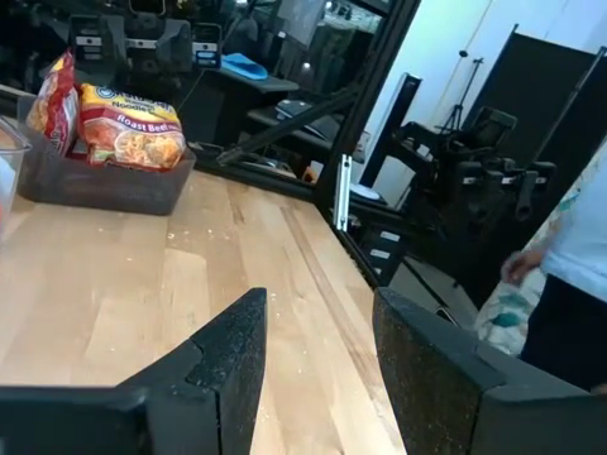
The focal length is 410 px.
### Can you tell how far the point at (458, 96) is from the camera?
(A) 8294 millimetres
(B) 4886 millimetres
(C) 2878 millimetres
(C) 2878 millimetres

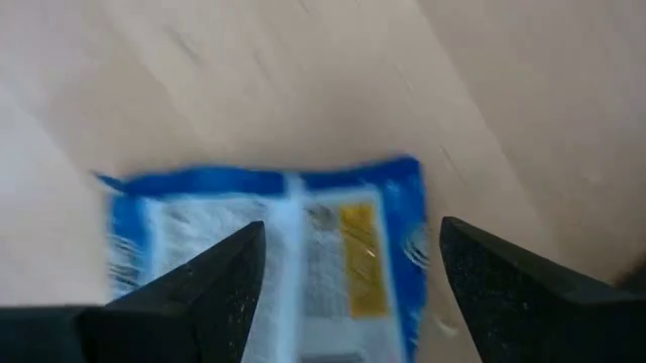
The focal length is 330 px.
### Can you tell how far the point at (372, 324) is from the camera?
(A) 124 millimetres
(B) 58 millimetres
(A) 124 millimetres

